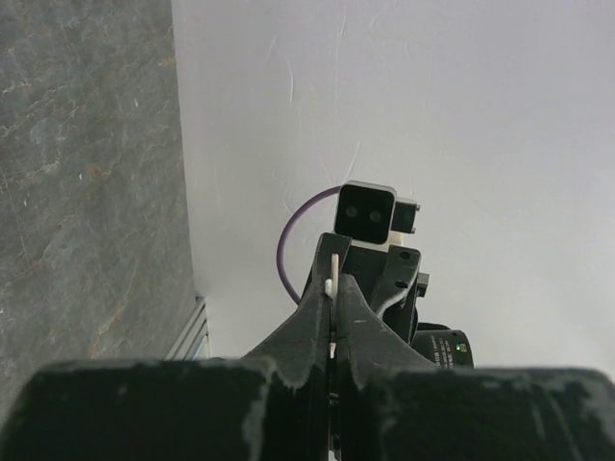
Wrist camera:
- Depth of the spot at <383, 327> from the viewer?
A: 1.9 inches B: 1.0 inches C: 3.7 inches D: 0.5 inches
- C
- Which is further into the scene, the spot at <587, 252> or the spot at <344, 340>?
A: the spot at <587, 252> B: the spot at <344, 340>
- A
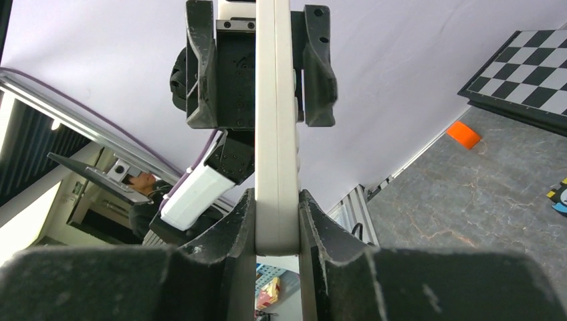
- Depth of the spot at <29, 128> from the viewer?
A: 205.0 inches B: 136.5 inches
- B
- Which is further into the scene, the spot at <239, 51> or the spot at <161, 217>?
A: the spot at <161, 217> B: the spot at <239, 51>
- A
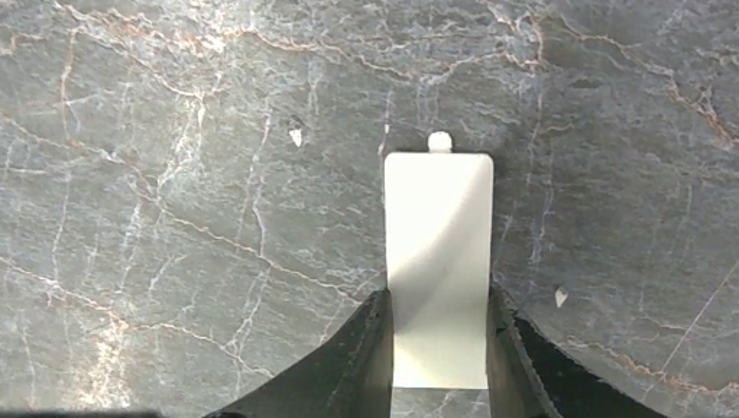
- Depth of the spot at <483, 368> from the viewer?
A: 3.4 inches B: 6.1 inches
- B
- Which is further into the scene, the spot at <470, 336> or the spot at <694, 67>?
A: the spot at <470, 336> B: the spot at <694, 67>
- A
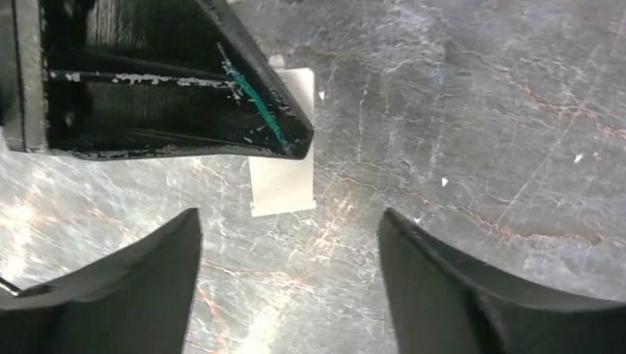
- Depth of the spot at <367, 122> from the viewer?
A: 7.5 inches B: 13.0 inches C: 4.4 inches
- A
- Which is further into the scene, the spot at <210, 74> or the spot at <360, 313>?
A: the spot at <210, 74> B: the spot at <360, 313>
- B
